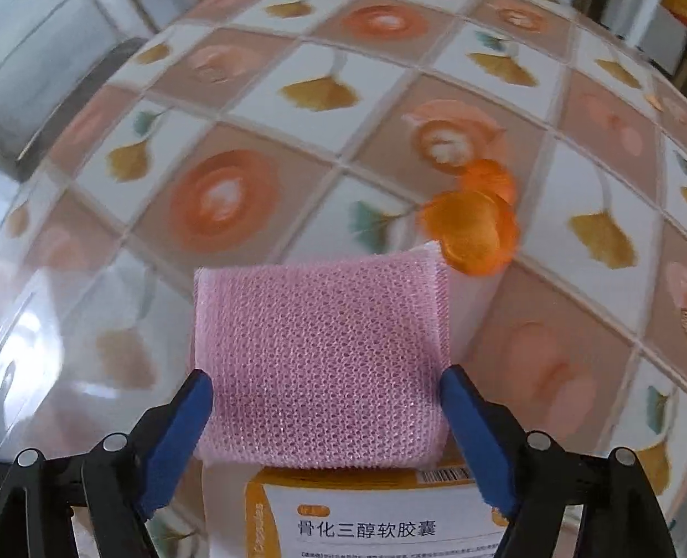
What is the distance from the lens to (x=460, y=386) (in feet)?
0.33

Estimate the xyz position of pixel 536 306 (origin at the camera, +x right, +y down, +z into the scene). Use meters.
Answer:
(0.097, 0.013, 0.151)

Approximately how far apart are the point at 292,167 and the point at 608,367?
20.9cm

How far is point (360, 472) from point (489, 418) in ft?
0.19

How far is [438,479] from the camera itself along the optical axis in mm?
107

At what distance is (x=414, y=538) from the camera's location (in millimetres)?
96

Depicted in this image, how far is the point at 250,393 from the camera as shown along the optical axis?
118 mm

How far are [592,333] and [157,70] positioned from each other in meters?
0.38

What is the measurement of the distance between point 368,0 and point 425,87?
0.14m

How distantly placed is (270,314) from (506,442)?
9.4 cm

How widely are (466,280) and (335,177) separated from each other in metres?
0.09

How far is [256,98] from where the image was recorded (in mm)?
209

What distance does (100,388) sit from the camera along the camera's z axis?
0.16 meters

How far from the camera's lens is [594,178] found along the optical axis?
6.66 inches

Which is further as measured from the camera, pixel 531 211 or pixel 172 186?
pixel 172 186

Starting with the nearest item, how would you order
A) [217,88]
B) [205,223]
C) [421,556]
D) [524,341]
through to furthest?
[421,556], [524,341], [205,223], [217,88]

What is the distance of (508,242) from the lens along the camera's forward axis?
0.467 feet

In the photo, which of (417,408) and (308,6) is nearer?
(417,408)

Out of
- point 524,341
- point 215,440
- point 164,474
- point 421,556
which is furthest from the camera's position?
point 524,341

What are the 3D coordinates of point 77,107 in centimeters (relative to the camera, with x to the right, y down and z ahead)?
(-115.4, -77.3, 102.1)

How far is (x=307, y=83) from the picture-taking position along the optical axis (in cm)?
20.9

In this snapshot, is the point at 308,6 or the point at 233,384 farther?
the point at 308,6

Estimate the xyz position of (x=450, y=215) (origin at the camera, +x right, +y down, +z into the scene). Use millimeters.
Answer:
(49, -29, 147)
